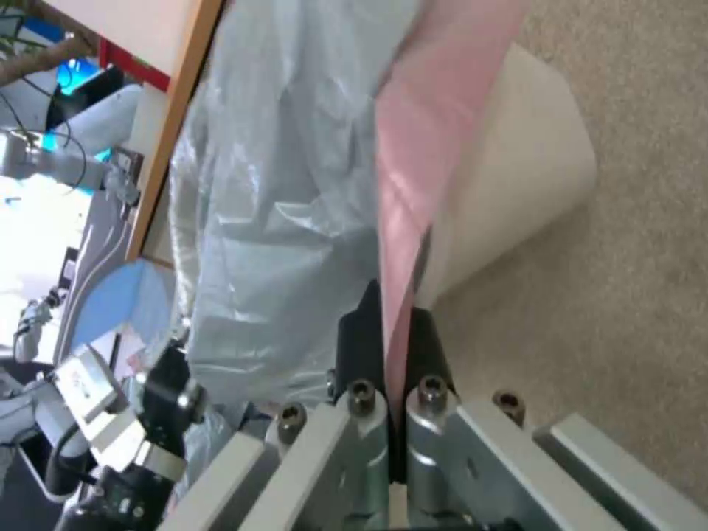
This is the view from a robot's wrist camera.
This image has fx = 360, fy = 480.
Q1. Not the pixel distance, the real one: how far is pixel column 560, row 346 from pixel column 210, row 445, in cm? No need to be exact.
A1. About 67 cm.

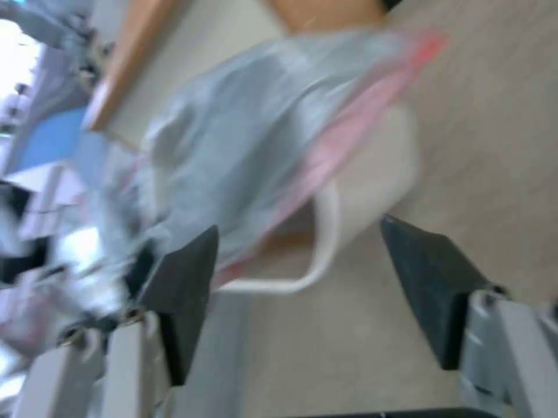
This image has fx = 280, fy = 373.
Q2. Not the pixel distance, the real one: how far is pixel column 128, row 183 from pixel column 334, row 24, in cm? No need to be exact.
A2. About 74 cm.

